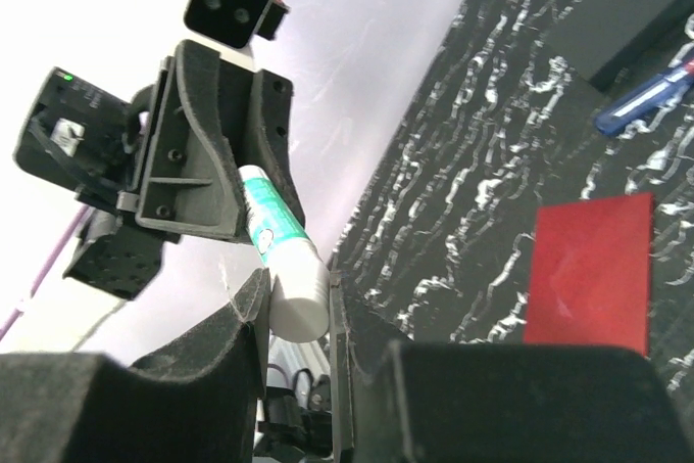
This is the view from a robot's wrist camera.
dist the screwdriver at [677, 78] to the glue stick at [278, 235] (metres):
0.417
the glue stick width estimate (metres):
0.020
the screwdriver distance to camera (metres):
0.384
